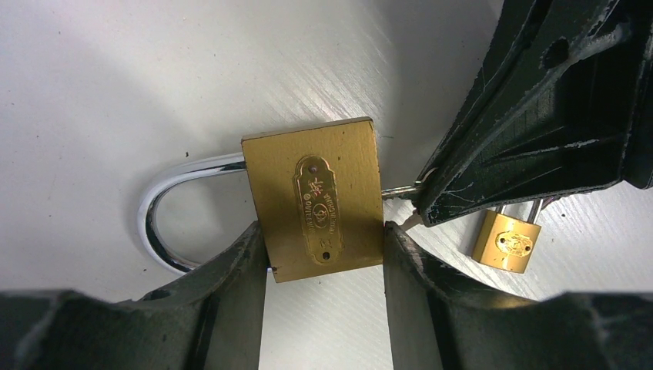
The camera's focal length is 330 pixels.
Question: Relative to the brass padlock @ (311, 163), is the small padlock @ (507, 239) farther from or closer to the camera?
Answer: Farther

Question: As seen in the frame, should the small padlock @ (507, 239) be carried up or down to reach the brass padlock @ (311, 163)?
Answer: Up

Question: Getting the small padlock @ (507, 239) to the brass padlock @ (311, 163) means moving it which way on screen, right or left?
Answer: Left

